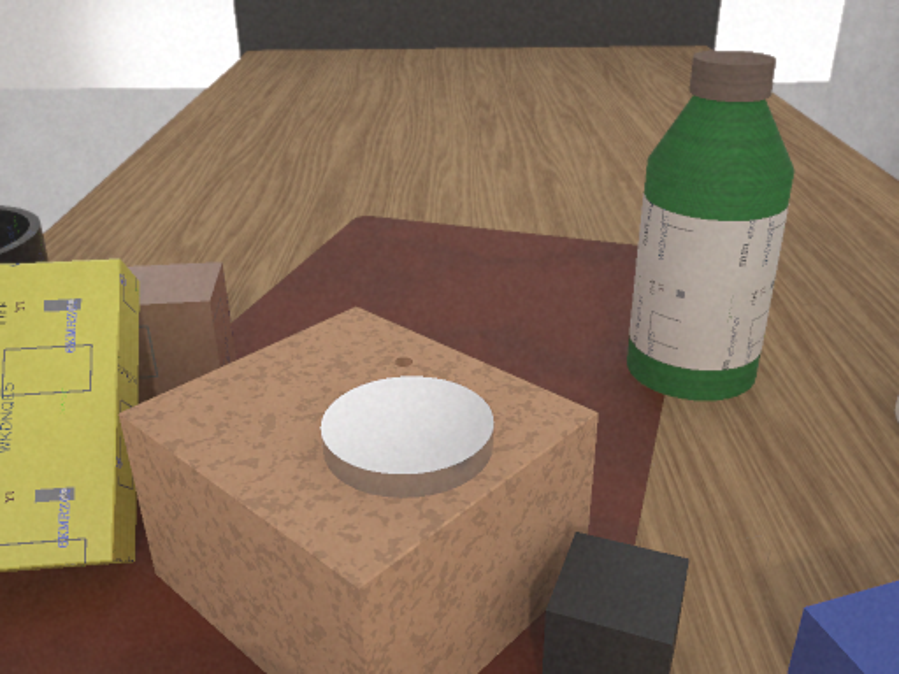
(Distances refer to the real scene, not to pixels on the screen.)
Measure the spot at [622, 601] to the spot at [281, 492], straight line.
3.6 in
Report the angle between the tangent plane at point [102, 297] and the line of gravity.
44 degrees
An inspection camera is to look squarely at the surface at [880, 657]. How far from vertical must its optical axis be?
0 degrees
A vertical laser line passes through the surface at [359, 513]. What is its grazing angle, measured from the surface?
90 degrees
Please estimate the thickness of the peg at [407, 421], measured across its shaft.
1.8 in
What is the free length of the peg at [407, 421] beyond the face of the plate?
0.3 in
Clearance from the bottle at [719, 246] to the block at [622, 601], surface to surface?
5.2 in
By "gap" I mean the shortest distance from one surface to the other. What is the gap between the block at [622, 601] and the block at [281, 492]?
0.2 in
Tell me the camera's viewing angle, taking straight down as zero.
61 degrees
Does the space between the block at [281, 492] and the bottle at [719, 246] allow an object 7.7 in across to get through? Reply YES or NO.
NO
